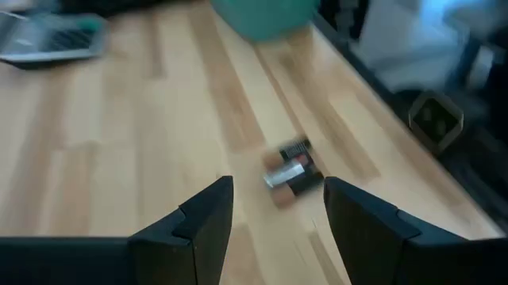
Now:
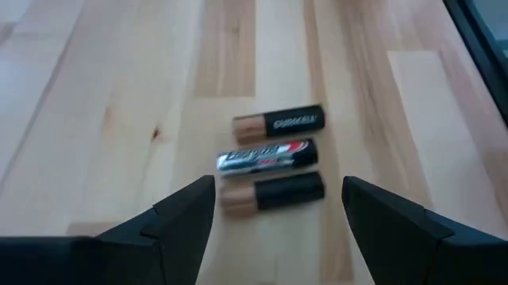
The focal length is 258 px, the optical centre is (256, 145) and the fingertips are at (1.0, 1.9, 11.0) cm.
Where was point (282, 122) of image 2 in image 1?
[290, 152]
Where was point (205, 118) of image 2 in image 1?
[244, 162]
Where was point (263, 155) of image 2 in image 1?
[288, 171]
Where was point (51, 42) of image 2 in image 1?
[127, 143]
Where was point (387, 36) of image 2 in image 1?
[323, 88]
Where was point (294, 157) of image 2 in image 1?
[304, 168]
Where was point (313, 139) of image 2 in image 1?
[309, 156]
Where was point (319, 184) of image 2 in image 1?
[322, 177]
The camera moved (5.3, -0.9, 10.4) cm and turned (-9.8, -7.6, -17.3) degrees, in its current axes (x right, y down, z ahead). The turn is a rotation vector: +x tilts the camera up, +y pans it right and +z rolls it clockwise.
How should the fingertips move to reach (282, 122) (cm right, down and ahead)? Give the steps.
Same point in image 1: (290, 152)
Lens distortion: small
Without the rotation = (290, 152) rotated by (9.8, 7.6, 17.3) degrees = (329, 123)
Shift in x = 329 − 282 = 47 px
Pixels from centre = 329 − 256 = 73 px
Depth = (focal length × move right − pixels from centre × move ahead) / shift = (258 × 5.3 − 73 × 10.4) / 47 = (1367.4 − 759.2) / 47 = 608.2 / 47 = 12.9 cm
Right of the camera = (x − centre x) × depth / focal length = (282 − 256) × 12.9 / 258 = 1.3 cm
Down from the camera = (y − centre y) × depth / focal length = (122 − 145) × 12.9 / 258 = -1.1 cm
From the fingertips = (right, down, depth) − fingertips = (1.3, -1.1, 12.9) − (1.0, 1.9, 11.0) = (0.3, -3.0, 1.9) cm
Between the fingers? no
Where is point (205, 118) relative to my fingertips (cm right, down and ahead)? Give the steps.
Same point in image 1: (244, 162)
Lens distortion: small
Without the rotation = (244, 162) rotated by (9.8, 7.6, 17.3) degrees = (280, 119)
Shift in x = 280 − 205 = 75 px
Pixels from centre = 280 − 256 = 24 px
Depth = (focal length × move right − pixels from centre × move ahead) / shift = (258 × 5.3 − 24 × 10.4) / 75 = (1367.4 − 249.6) / 75 = 1117.8 / 75 = 14.9 cm
Right of the camera = (x − centre x) × depth / focal length = (205 − 256) × 14.9 / 258 = -2.9 cm
Down from the camera = (y − centre y) × depth / focal length = (118 − 145) × 14.9 / 258 = -1.6 cm
From the fingertips = (right, down, depth) − fingertips = (-2.9, -1.6, 14.9) − (1.0, 1.9, 11.0) = (-3.9, -3.5, 3.9) cm
Between the fingers? no
